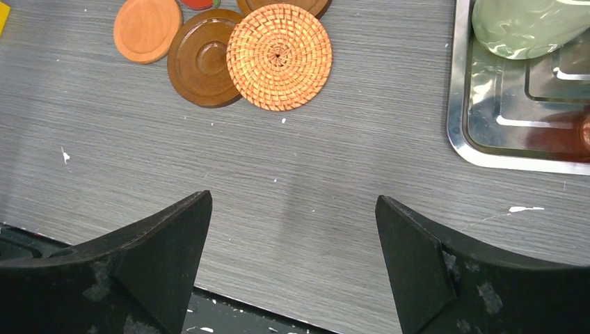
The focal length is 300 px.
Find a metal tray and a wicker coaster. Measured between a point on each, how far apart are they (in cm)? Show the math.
Metal tray: at (519, 100), depth ≈ 26.8 cm
Wicker coaster: at (279, 46), depth ≈ 30.5 cm
Difference in the image plane ≈ 22.7 cm
Depth difference = 30.5 - 26.8 = 3.7 cm
Total distance = sqrt(difference in the image plane^2 + depth difference^2) = sqrt(22.7^2 + 3.7^2) = 23.0 cm
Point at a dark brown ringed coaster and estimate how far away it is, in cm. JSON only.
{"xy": [202, 81], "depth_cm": 32.8}
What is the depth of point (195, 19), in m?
0.335
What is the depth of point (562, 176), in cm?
25.7
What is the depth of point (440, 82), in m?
0.285
